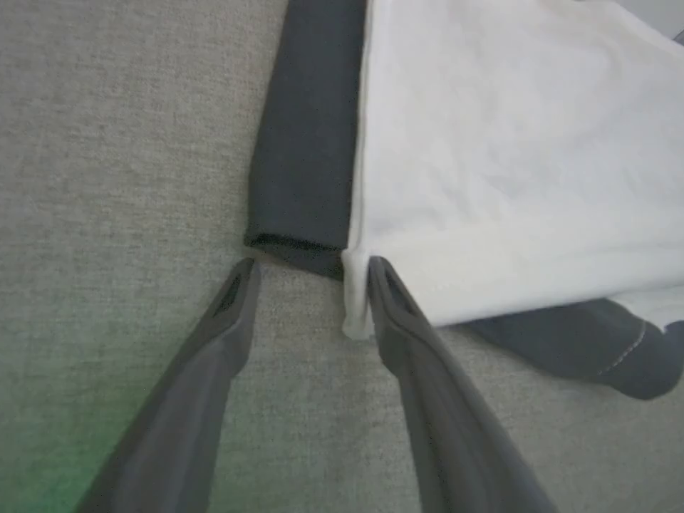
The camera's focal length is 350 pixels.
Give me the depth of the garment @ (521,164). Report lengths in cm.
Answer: It's about 16.3 centimetres away.
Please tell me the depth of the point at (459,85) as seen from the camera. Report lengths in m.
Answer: That's 0.162 metres.
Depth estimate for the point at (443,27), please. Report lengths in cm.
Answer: Around 16.8 centimetres.
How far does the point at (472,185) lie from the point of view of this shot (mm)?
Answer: 150 millimetres from the camera.
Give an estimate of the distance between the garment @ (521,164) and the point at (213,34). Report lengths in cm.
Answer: It's about 14.1 centimetres.
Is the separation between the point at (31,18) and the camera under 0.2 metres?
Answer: yes
